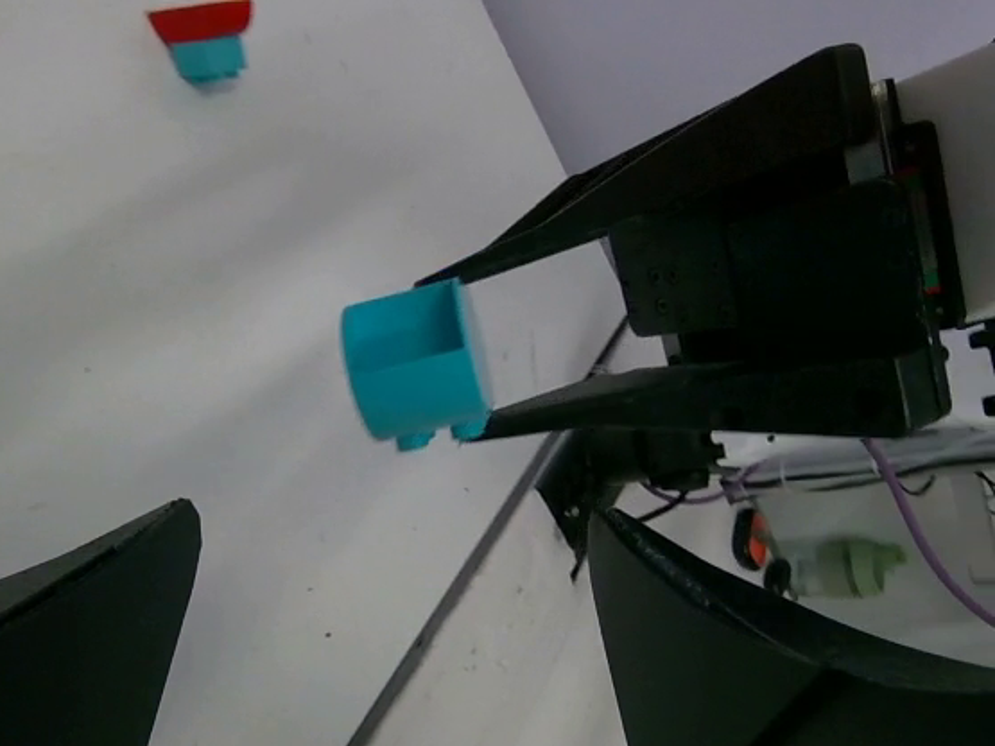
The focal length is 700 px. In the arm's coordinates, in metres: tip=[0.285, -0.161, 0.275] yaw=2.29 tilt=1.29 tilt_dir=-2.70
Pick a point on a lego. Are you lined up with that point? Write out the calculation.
Lego: at (411, 345)
Spot straight below the gripper: (19, 584)
Error right in the image ≈ 0.015 m
Error up in the image ≈ 0.048 m
Image right, in the arm's axes = (cos(yaw), sin(yaw)) = (cos(2.29), sin(2.29)) = (-0.659, 0.752)
Image up, in the arm's axes = (-sin(yaw), cos(yaw)) = (-0.752, -0.659)
Move = error right × image right + error up × image up = 0.015 × (-0.659, 0.752) + 0.048 × (-0.752, -0.659) = (-0.046, -0.020) m
New position = tip + move = (0.285, -0.161) + (-0.046, -0.020) = (0.239, -0.181) m
Distance to move = √((-0.046)² + (-0.020)²) = 0.050 m
Lined up (within 0.02 m)? 0.050 ≥ 0.02, so no
